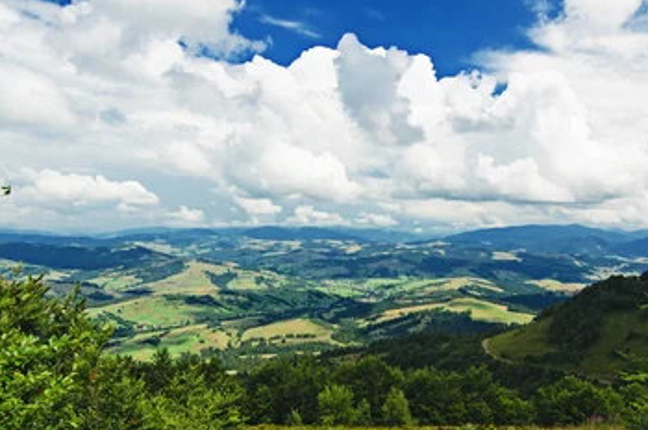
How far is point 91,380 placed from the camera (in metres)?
16.6

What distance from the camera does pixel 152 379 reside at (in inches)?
1707

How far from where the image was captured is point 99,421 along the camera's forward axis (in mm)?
16269

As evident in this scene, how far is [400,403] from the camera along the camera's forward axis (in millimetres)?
69711

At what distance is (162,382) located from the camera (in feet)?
134

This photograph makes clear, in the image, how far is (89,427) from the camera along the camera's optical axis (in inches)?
630

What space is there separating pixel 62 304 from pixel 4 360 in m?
15.6

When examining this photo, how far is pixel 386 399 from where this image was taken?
77355 millimetres

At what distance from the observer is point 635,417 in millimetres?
16324

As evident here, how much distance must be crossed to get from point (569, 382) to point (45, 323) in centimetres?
8048

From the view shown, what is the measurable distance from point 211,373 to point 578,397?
5483cm

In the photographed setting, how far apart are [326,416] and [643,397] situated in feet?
172

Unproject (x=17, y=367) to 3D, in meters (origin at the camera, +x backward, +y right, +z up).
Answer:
(-8.00, -4.84, -2.48)

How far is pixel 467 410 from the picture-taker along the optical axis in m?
70.3

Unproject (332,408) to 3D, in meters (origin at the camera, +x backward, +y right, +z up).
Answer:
(-70.48, 1.78, -29.55)

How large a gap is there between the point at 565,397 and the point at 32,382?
7848 cm

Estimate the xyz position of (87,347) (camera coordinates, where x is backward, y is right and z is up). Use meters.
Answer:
(-13.22, -6.22, -3.60)

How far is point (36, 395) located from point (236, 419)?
20.7 metres

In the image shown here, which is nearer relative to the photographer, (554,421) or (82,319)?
(82,319)
